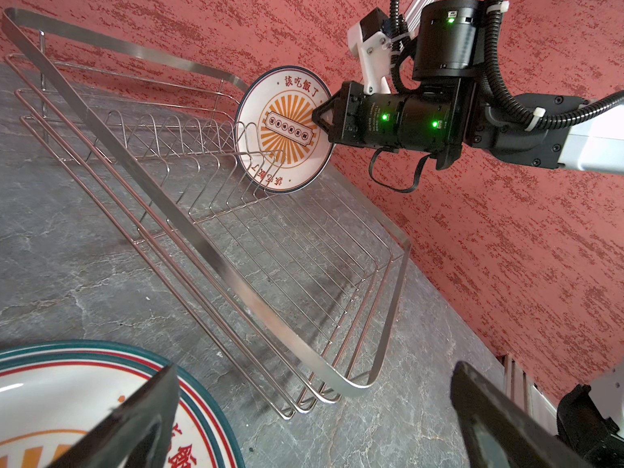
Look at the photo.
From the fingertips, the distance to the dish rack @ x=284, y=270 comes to 29.3 centimetres.
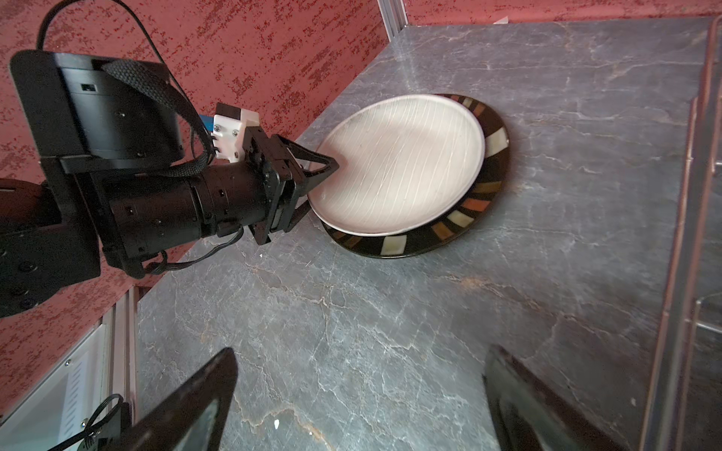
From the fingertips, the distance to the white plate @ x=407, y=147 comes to 26.4 centimetres.
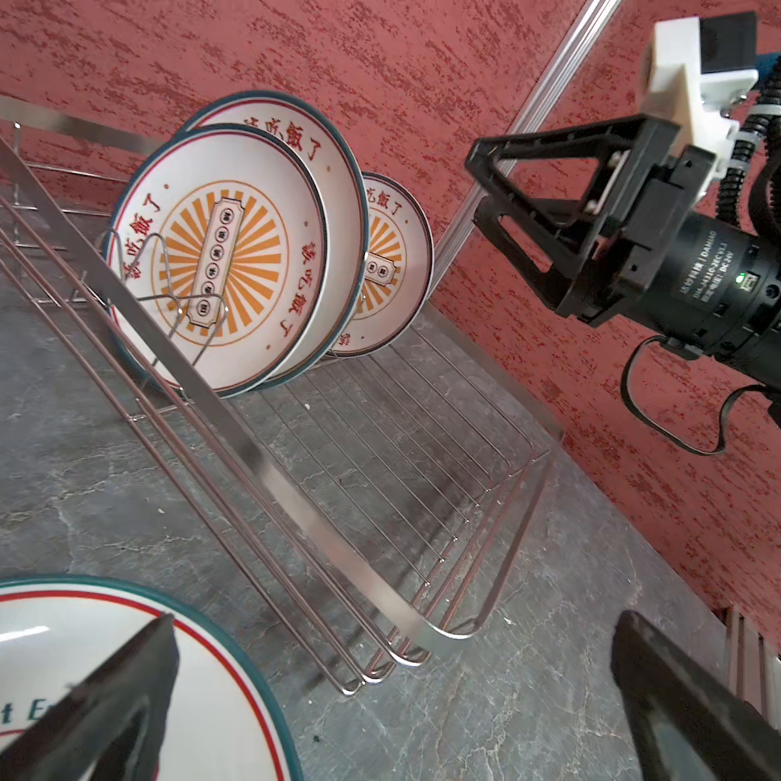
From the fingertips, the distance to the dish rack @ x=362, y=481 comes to 29.4 centimetres.
